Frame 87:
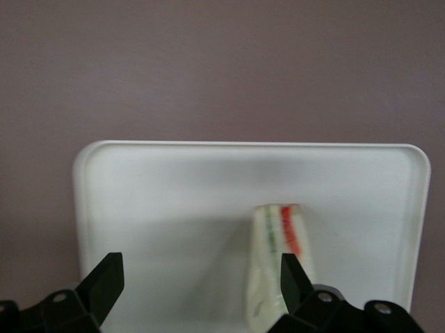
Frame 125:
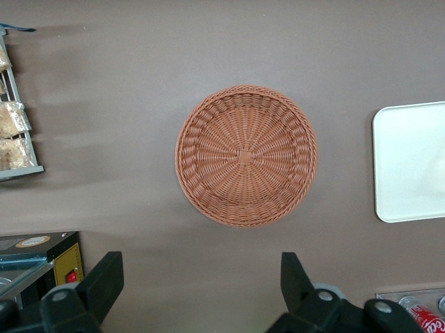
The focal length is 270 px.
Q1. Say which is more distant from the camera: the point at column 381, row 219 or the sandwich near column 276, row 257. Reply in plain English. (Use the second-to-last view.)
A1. Of the pair the point at column 381, row 219 and the sandwich near column 276, row 257, the one farther out is the point at column 381, row 219.

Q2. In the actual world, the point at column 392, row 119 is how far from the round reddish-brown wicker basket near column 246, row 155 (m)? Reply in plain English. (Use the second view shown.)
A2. From the point at column 392, row 119 to the round reddish-brown wicker basket near column 246, row 155 it is 0.337 meters.

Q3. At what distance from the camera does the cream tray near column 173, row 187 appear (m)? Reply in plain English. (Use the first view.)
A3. The camera is separated from the cream tray near column 173, row 187 by 0.284 meters.

